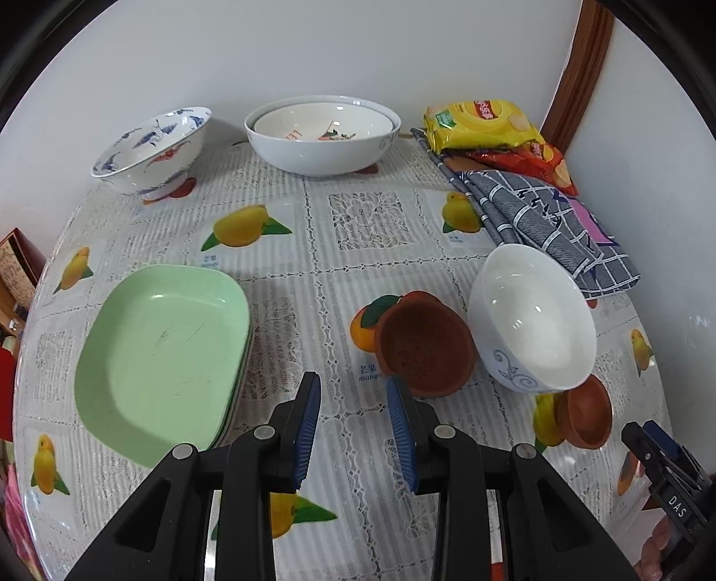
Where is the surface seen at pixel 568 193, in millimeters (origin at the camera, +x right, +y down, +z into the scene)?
(357, -195, 320)

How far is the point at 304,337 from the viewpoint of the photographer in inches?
8.00

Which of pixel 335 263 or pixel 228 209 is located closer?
pixel 335 263

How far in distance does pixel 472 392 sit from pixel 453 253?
0.14m

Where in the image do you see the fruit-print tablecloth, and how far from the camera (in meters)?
(358, 223), 0.270 meters

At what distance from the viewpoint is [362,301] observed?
224 millimetres

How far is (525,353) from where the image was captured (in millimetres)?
214

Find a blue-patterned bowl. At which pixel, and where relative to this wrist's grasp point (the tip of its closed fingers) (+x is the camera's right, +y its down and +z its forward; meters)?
[154,149], offset (-0.308, -0.286, 0.157)

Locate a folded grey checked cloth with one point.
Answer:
(550,223)

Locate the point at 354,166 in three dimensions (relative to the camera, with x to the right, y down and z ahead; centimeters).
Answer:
(0.1, -16.4, 28.1)

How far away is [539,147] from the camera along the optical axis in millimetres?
337

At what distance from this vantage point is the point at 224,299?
184 mm

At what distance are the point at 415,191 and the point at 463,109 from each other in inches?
7.84

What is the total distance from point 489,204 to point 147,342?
36.6 centimetres

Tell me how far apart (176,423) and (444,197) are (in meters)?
0.36

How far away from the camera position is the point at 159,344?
0.17 m

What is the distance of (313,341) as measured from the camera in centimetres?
20.3

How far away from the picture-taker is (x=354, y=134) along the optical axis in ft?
1.13

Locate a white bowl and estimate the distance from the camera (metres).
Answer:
[532, 317], 0.215 metres

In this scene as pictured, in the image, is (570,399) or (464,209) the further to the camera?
(464,209)
